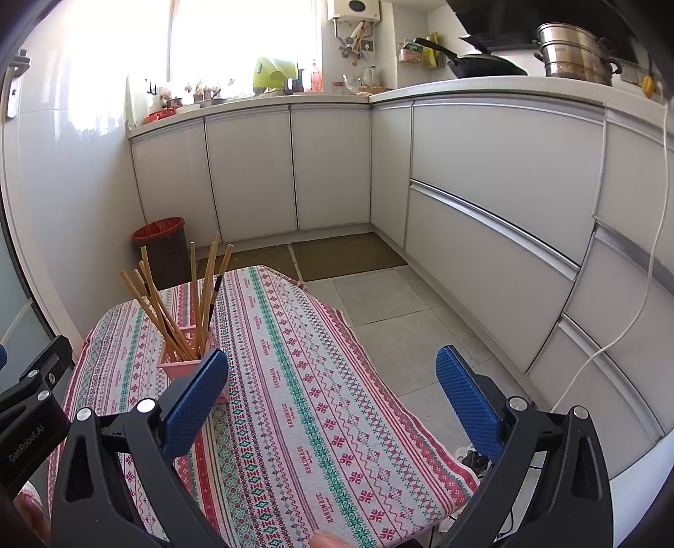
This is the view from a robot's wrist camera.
From where this photo was taken, how far away is the small table at <319, 421>?
Options: 12.2 in | 7.8 in
=> 12.2 in
Which lies at a shorter distance from the camera: the point at <183, 240> or the point at <290, 233>?
Options: the point at <183, 240> | the point at <290, 233>
=> the point at <183, 240>
Estimate the distance from the camera to the holder at <181, 364>.
Options: 18.0 in | 10.5 in
=> 10.5 in
How far is it from the point at <121, 331> over to the small table at <319, 421>?
Options: 19.4 in | 11.2 in
=> 19.4 in
Work out how far the point at <237, 481> is from the holder at <181, 364>.
Options: 3.7 in | 19.3 in | 6.4 in | 11.1 in
=> 6.4 in
depth check: the point at <496, 369> vs the point at <237, 481>, which is farther
Options: the point at <496, 369> | the point at <237, 481>
=> the point at <496, 369>
How much farther away does the point at <405, 221> sit than the point at <121, 331>?
Options: 38.9 in | 23.7 in | 63.8 in
=> 23.7 in
